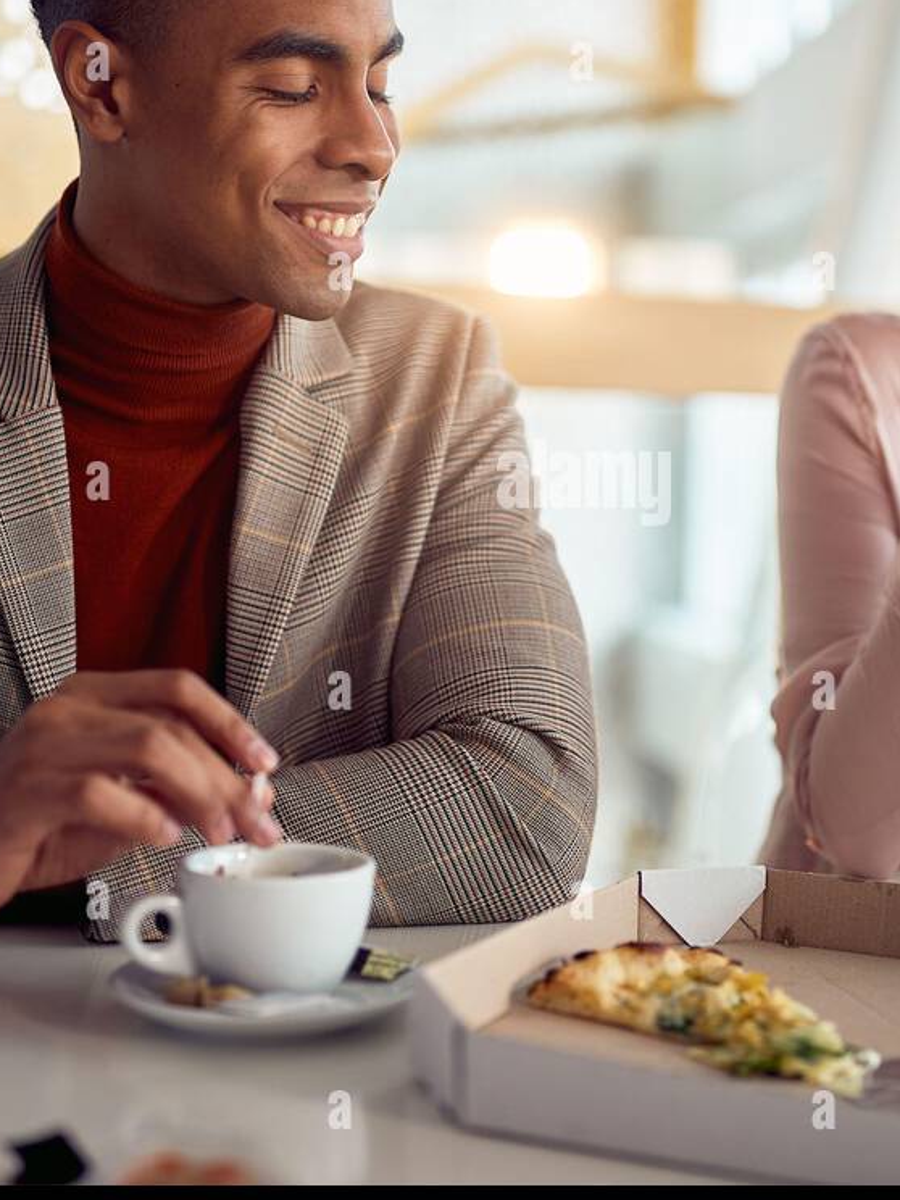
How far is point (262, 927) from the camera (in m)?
0.897
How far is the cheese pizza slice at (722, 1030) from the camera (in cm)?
81.2
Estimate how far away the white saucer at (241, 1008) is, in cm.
88.4
